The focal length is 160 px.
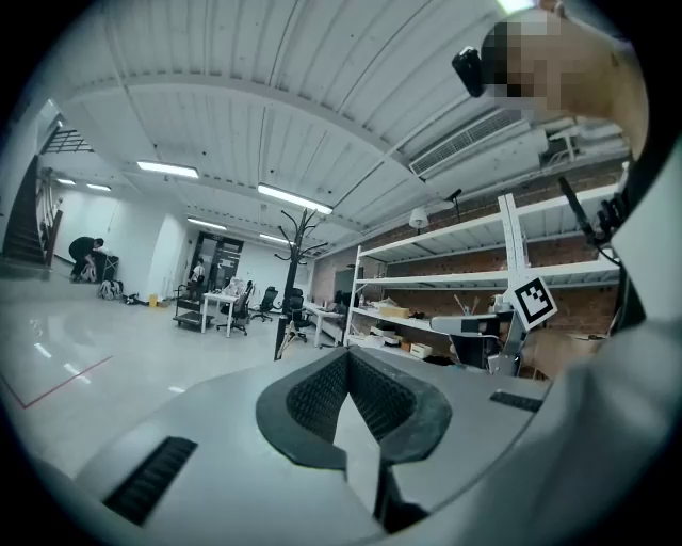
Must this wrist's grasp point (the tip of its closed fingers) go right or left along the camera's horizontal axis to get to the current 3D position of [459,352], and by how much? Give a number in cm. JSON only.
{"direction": "right", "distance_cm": 19.3}

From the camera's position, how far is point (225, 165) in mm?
2043

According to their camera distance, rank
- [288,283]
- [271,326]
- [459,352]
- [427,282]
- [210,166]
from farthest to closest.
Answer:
1. [271,326]
2. [210,166]
3. [427,282]
4. [288,283]
5. [459,352]

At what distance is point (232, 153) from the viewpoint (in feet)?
5.869

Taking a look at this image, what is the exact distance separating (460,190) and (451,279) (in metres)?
0.978

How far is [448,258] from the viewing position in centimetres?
183.3

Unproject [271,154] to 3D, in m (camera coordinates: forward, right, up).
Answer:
(1.871, -1.019, 1.650)

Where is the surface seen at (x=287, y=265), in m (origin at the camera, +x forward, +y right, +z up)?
(6.133, -2.209, 0.218)

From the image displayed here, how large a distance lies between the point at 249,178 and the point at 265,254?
12.191 feet

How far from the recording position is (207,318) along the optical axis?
9.372 ft

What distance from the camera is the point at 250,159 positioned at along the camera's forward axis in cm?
195.6

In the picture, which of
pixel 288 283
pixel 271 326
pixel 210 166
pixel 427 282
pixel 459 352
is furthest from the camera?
pixel 271 326

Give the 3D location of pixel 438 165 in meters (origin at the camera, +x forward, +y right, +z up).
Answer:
(1.416, 1.035, 1.140)

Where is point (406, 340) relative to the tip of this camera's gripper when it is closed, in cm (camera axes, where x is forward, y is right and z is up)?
(189.0, 85.1, -90.2)

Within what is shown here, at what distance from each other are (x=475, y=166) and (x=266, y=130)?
2.378 m

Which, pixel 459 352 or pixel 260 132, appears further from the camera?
pixel 260 132

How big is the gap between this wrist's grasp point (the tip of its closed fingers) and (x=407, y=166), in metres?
2.150

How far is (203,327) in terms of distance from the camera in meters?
2.395

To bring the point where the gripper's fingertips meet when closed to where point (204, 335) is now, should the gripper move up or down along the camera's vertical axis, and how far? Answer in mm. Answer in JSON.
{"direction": "down", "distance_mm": 1163}

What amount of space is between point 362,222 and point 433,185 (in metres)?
2.131

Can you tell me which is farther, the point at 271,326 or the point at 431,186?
the point at 271,326

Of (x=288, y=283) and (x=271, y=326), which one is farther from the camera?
(x=271, y=326)

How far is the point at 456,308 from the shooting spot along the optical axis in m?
1.622

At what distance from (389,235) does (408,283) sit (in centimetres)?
158.5

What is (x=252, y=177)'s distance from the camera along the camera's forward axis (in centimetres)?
239.3

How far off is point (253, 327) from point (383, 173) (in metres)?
4.356

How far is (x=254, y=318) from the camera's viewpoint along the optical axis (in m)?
4.673
